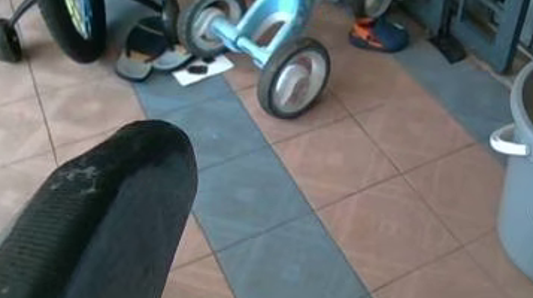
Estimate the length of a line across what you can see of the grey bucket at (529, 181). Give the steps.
Real size ~ 34.3 cm
Endpoints: (528, 274), (532, 61)
Size in the image = sqrt((532 - 528)**2 + (274 - 61)**2) = 213 px
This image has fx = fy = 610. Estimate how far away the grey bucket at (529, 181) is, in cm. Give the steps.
Distance from the camera = focal length * real size / size in the image = 610 * 34.3 / 213 = 98.2 cm
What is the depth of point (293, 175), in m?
1.121
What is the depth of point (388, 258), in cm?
100.2
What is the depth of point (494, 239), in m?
1.030
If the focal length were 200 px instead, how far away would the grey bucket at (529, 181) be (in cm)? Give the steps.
Distance from the camera = focal length * real size / size in the image = 200 * 34.3 / 213 = 32.2 cm
